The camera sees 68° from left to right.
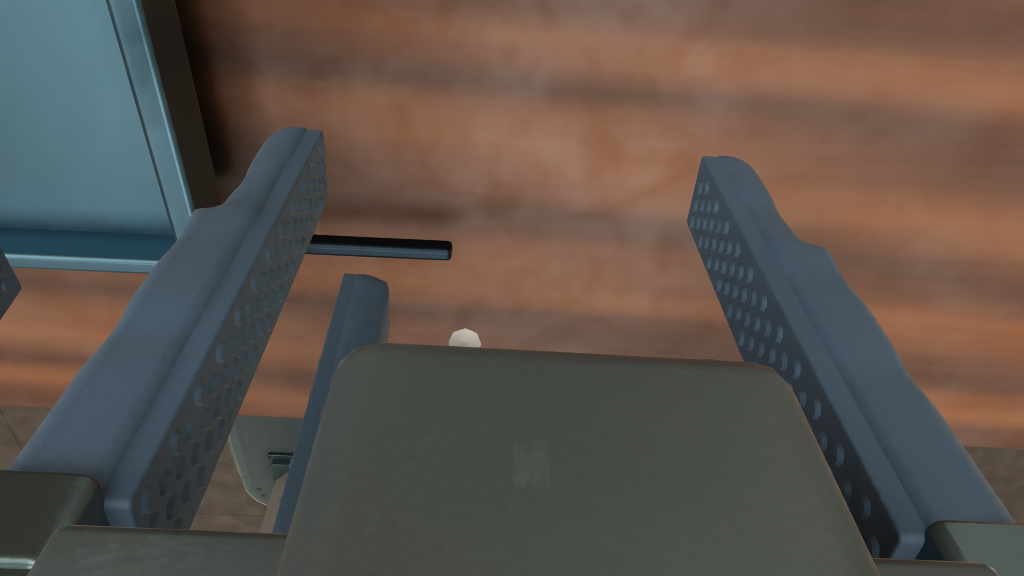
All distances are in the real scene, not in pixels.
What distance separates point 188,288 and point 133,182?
0.18 metres

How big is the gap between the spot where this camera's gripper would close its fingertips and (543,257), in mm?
157

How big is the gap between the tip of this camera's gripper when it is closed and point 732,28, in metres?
0.14

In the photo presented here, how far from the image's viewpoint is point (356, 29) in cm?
26.2

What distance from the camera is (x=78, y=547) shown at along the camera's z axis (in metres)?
0.06

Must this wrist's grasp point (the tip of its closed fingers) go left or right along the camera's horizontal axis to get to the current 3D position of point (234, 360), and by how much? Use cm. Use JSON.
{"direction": "left", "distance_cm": 4.0}

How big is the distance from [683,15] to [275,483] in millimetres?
1151

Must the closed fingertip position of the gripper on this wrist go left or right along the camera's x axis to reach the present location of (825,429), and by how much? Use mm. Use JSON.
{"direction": "right", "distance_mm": 42}

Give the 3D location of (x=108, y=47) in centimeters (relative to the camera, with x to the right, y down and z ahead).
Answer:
(-12.5, -7.5, 23.4)

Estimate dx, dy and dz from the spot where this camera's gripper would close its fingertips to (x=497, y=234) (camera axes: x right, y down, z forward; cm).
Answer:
(-0.6, 0.2, 14.9)

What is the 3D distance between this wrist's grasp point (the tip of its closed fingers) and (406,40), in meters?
0.12

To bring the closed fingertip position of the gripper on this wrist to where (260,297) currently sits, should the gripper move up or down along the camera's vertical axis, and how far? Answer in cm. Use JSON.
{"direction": "down", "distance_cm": 2.6}

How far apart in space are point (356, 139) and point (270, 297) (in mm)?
176

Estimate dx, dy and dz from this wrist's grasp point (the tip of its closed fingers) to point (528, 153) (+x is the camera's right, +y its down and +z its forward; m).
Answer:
(0.006, -0.027, 0.124)

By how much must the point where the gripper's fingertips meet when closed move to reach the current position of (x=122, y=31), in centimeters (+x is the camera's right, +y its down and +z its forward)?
(-11.1, -4.8, 4.8)

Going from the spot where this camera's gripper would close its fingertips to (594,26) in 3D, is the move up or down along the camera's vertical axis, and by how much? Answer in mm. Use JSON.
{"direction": "up", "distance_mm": 66}

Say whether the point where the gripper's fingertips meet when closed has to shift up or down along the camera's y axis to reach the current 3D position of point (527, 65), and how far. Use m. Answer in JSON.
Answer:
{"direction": "up", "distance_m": 0.055}

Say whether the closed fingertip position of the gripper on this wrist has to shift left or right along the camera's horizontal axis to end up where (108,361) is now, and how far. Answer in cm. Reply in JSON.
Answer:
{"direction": "left", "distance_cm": 5.0}

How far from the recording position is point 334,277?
331 millimetres

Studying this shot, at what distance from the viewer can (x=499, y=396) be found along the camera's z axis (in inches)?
1.85
